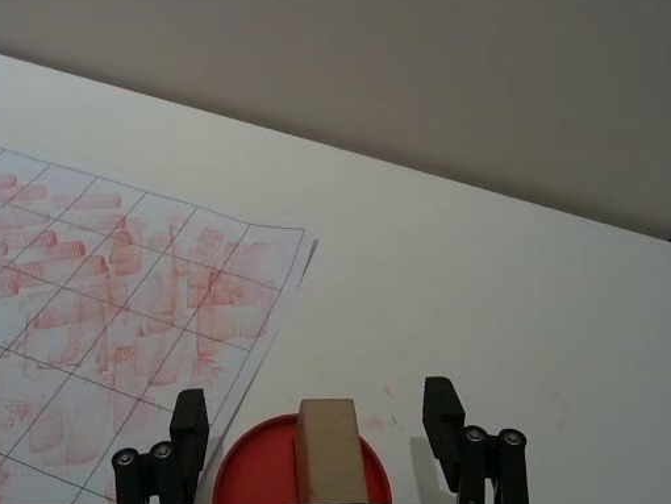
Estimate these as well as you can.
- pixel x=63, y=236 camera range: 25.3 centimeters.
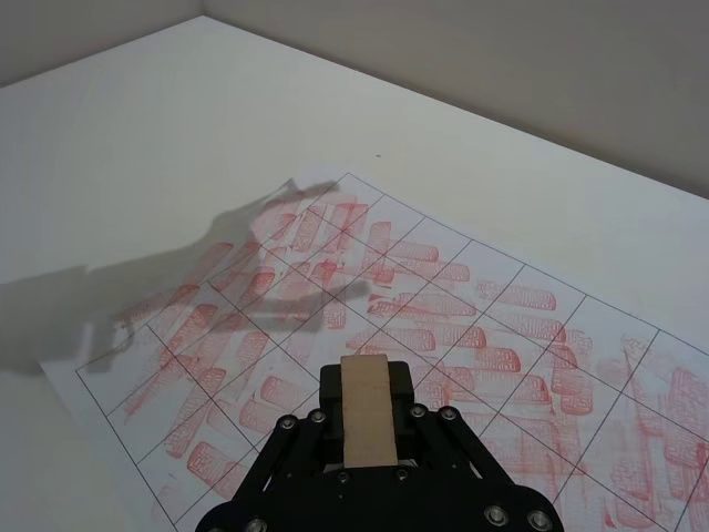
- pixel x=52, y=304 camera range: 28.5 centimeters.
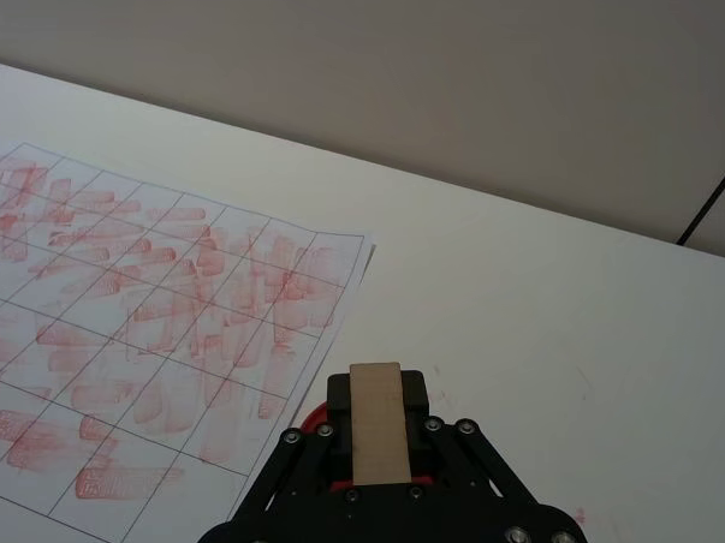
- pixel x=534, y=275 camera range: 28.6 centimeters.
